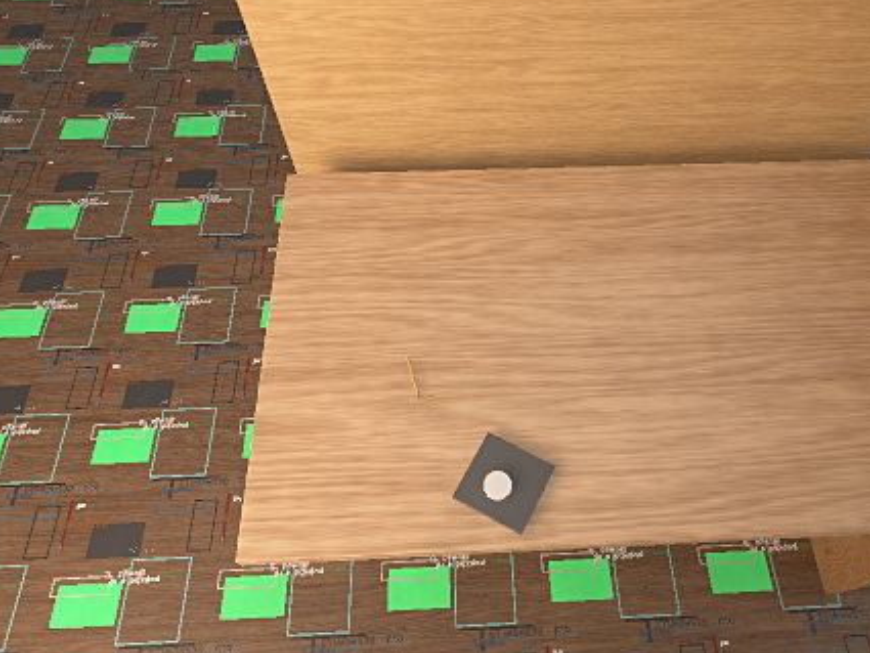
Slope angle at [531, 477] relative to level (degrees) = 0
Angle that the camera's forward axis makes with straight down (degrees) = 29
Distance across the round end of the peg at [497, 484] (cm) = 4
